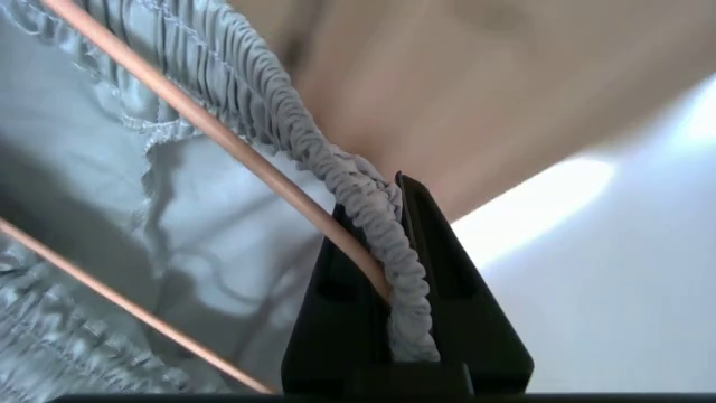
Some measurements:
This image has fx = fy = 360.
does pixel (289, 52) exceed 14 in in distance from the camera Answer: yes
